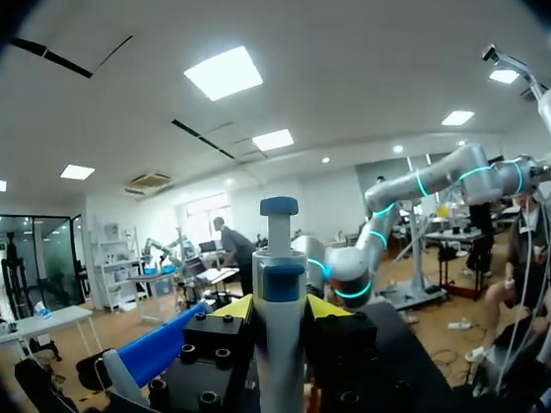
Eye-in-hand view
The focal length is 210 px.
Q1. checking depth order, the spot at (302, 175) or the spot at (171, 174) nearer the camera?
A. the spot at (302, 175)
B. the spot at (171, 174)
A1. B. the spot at (171, 174)

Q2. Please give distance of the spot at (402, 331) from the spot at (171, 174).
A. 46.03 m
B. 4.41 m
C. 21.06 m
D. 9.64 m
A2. B. 4.41 m

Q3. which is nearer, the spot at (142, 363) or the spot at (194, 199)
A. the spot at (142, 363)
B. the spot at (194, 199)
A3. A. the spot at (142, 363)

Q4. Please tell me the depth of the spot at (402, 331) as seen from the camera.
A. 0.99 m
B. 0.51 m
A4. B. 0.51 m

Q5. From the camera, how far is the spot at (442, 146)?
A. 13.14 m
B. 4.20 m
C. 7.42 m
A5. B. 4.20 m

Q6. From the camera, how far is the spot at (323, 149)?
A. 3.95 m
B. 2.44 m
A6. A. 3.95 m

